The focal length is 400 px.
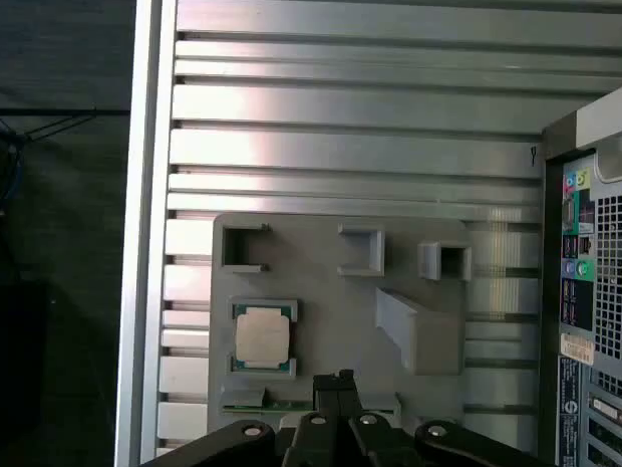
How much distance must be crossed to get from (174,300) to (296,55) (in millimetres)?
243

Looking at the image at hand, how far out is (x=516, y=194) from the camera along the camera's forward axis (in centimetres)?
34.9

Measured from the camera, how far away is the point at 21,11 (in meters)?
1.250

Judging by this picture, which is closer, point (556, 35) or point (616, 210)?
point (616, 210)

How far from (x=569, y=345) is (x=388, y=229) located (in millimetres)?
171

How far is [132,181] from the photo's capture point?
350 millimetres

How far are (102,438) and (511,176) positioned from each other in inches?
52.67

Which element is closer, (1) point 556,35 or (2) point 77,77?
(1) point 556,35

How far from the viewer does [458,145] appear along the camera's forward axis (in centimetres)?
35.0

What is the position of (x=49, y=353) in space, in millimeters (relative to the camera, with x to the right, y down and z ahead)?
(-791, 361, 1190)

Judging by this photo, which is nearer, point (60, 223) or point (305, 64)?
point (305, 64)

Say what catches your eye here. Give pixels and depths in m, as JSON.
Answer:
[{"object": "slatted table", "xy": [343, 152], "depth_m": 0.351}, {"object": "cpu", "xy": [264, 337], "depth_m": 0.323}]

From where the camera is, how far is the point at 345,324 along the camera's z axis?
33.9 cm

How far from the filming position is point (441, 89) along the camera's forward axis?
353 millimetres

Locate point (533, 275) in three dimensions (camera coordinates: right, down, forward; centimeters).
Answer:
(19.5, 3.7, 34.8)

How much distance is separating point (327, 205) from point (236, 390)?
175 millimetres

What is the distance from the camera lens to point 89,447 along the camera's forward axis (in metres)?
1.184

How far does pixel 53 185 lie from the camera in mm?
1221
